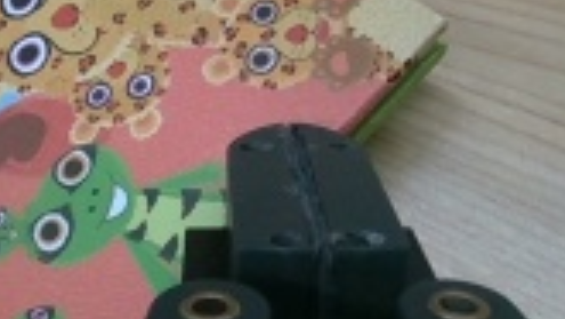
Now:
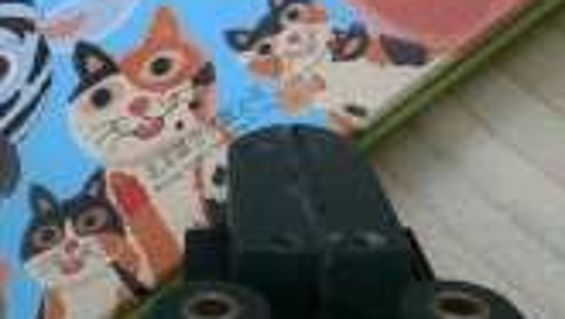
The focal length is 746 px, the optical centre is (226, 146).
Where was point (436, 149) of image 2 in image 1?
out of view
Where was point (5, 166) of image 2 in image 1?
out of view
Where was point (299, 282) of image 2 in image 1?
on the gripper
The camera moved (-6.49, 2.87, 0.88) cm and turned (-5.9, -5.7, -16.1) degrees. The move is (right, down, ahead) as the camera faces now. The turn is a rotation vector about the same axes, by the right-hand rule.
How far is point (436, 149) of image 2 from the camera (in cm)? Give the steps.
Same point in image 1: out of view, so can't triangulate
Depth ≈ 12.3 cm
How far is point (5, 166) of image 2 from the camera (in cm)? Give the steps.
Same point in image 1: out of view, so can't triangulate
Depth ≈ 11.8 cm
